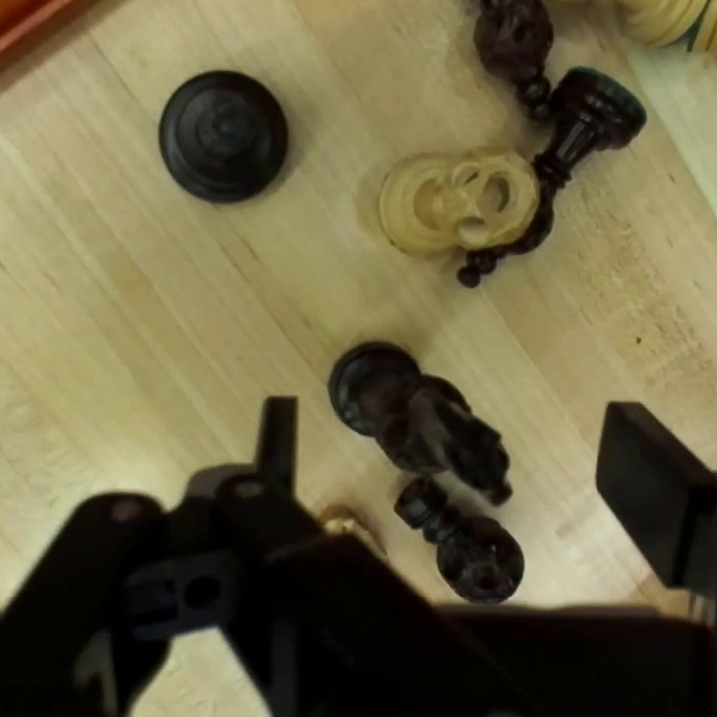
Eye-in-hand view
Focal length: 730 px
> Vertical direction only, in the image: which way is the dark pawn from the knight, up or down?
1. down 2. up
2
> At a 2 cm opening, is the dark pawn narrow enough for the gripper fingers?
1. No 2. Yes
1
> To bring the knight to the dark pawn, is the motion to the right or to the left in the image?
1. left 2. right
1
